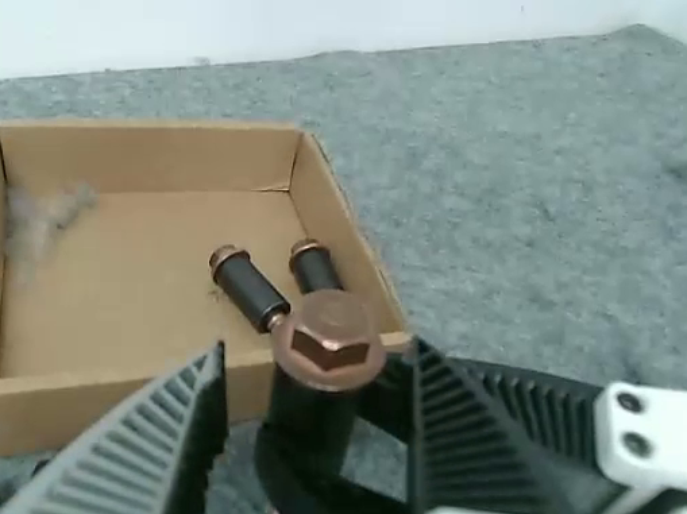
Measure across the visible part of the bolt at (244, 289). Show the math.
Actual size ≈ 2.0 cm
Endpoints: (230, 301), (262, 274)
Size in the image = sqrt((262 - 230)^2 + (301 - 274)^2) = 42 px
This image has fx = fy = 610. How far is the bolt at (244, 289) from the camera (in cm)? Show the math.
Depth = focal length * actual size / size in the image = 610 * 2.0 / 42 = 29.0 cm
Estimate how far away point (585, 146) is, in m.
0.46
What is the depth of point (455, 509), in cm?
7.9
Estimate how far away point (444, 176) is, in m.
0.42
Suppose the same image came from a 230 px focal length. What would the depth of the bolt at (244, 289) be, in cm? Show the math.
Depth = focal length * actual size / size in the image = 230 * 2.0 / 42 = 11.0 cm
